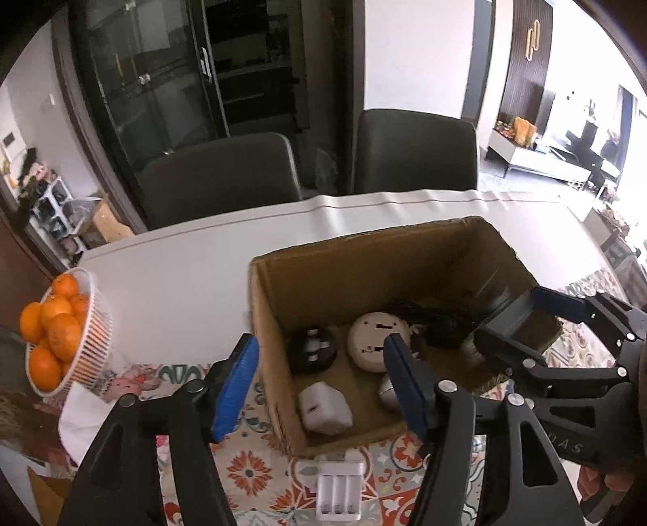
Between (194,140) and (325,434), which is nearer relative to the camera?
(325,434)

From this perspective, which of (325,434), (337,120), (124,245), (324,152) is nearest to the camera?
(325,434)

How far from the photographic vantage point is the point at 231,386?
84mm

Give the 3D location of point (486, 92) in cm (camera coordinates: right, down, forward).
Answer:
(176.5, -195.0, 164.8)

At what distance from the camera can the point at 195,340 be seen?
1.017ft

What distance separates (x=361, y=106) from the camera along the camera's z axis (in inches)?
39.97

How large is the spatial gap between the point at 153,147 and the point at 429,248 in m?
1.530

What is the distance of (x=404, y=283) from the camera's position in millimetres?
267

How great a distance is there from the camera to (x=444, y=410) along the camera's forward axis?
6.7cm

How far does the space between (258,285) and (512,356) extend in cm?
18.2

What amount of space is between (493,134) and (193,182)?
2745mm

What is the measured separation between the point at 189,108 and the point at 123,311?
1.154 meters

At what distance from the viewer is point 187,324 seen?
325mm

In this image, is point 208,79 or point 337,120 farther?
point 337,120

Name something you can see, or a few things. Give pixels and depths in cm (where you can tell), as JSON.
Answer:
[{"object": "white battery charger", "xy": [337, 489], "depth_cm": 18.7}, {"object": "white cloth", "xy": [81, 420]}, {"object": "open cardboard box", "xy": [266, 324]}, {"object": "white adapter", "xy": [325, 408], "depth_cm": 20.6}]

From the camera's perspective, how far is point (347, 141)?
1.305 meters

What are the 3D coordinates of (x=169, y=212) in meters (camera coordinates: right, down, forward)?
(-0.348, -0.144, 0.482)

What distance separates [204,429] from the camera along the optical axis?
61mm
